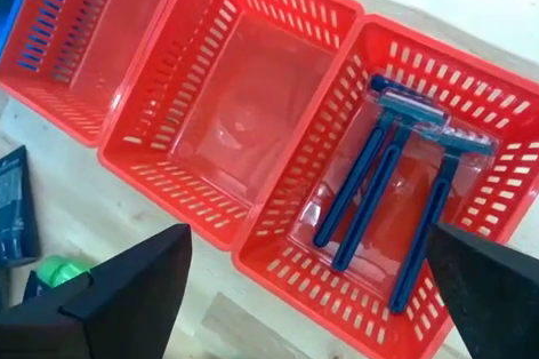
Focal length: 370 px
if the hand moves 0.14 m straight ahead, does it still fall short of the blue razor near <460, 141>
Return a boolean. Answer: false
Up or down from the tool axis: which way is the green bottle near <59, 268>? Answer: down
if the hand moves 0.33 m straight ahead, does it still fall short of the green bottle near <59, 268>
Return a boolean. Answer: false
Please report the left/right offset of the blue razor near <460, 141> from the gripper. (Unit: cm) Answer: right 9.1 cm
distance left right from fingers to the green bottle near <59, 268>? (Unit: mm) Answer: left 188 mm
